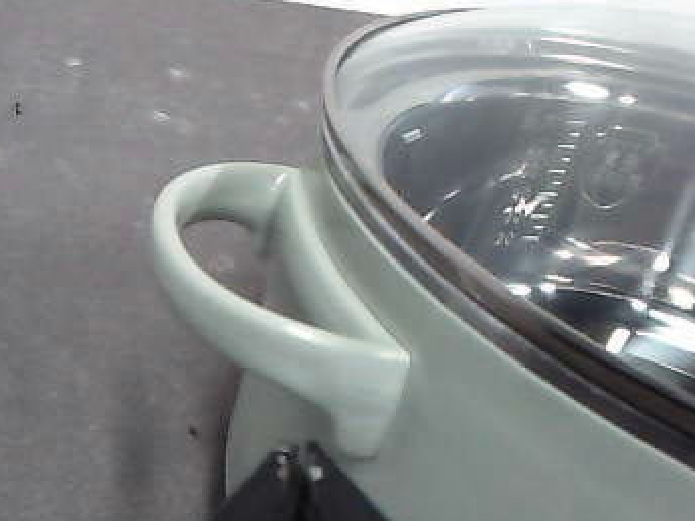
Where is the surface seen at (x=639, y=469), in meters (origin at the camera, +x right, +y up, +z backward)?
(0.043, -0.031, -0.138)

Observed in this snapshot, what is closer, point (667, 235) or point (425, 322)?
point (425, 322)

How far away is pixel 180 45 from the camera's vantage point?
0.632 meters

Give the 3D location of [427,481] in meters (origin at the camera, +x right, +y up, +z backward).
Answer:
(0.014, -0.038, -0.159)

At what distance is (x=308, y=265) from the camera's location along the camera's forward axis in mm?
179

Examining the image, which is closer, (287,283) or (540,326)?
(540,326)

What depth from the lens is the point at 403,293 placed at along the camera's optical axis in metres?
0.157

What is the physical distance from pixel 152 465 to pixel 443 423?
0.546 feet

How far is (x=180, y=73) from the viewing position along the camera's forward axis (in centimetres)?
58.8

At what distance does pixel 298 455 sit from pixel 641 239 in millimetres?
233

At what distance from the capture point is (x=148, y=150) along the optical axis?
0.484 meters

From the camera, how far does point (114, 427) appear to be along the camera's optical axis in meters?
0.304

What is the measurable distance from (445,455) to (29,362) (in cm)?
21.2

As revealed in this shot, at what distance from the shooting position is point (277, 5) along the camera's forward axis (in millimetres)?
762

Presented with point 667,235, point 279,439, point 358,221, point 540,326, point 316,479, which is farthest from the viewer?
point 667,235

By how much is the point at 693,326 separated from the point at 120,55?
0.400 metres

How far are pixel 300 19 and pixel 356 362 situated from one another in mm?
624

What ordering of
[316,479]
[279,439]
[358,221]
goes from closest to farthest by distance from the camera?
[316,479]
[358,221]
[279,439]

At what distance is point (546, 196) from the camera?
306mm

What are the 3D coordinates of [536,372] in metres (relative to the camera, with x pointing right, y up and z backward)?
(0.029, -0.017, -0.142)

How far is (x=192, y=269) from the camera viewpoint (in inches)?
6.36

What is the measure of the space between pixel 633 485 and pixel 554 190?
178mm

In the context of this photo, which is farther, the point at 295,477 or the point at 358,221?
the point at 358,221
